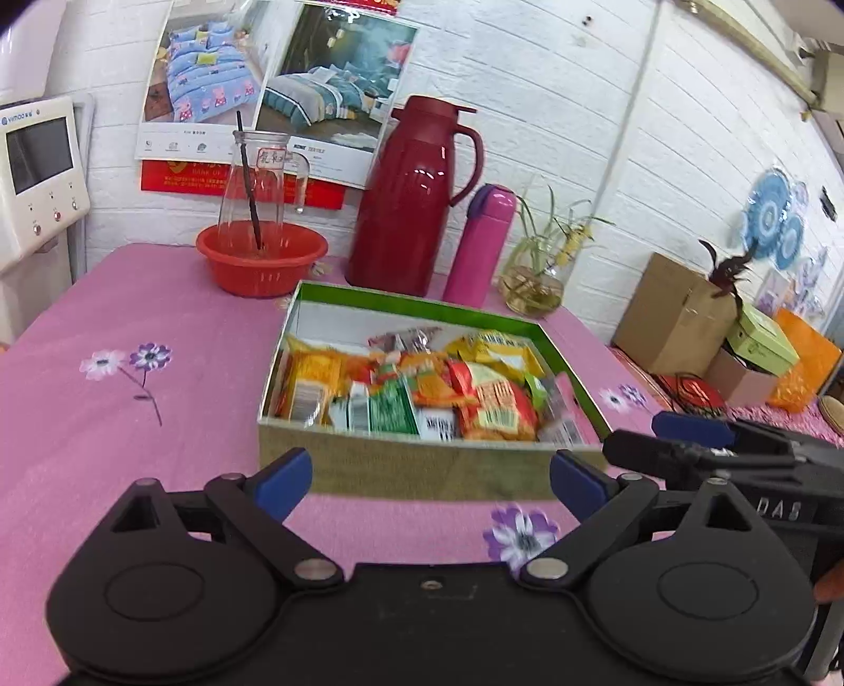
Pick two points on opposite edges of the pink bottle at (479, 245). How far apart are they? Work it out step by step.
Real size ≈ 6.0 cm
Endpoints: (460, 239), (501, 253)
Size in the image = sqrt((501 - 460)^2 + (253 - 239)^2) = 43 px
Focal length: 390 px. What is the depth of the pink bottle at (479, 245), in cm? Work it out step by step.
Depth = focal length * real size / size in the image = 390 * 6.0 / 43 = 54.4 cm
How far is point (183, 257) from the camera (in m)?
0.51
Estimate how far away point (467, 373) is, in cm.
31.4
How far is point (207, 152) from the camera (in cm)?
45.8
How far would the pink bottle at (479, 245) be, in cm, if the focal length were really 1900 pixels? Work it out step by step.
Depth = focal length * real size / size in the image = 1900 * 6.0 / 43 = 265.1 cm
